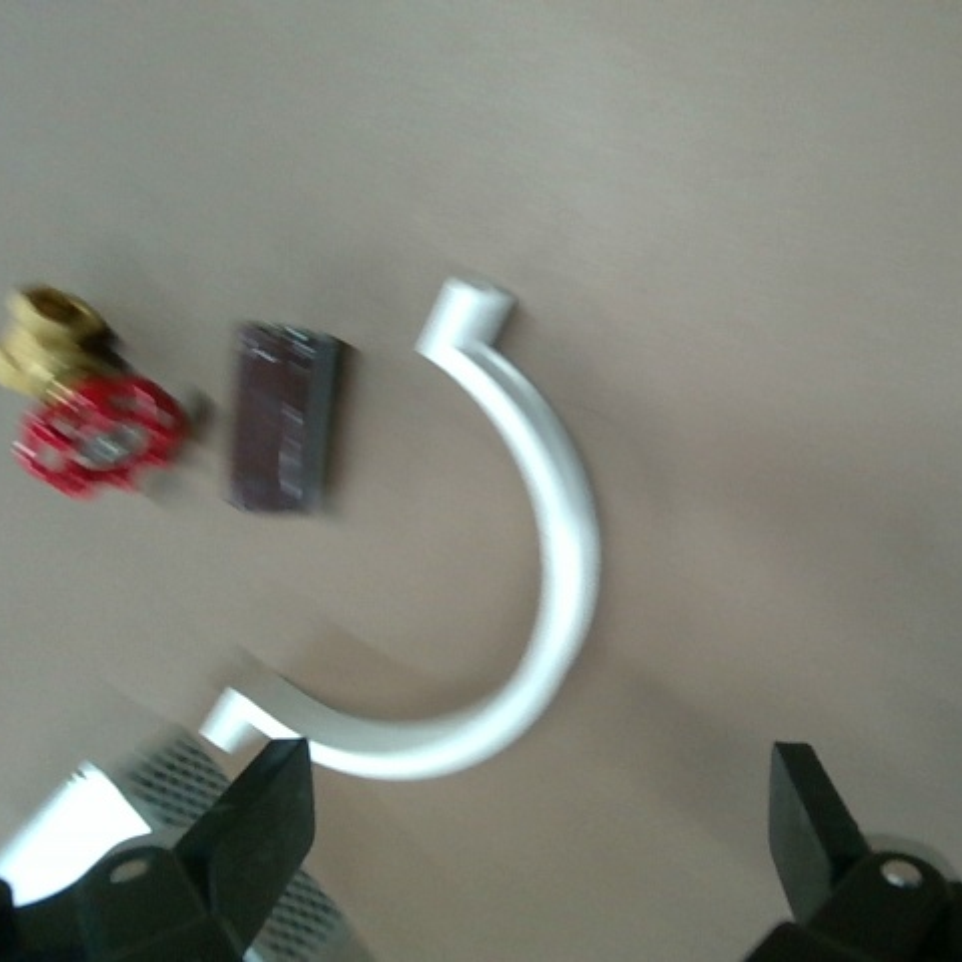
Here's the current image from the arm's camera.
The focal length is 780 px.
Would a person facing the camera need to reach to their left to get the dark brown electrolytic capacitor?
no
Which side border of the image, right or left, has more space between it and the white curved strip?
right
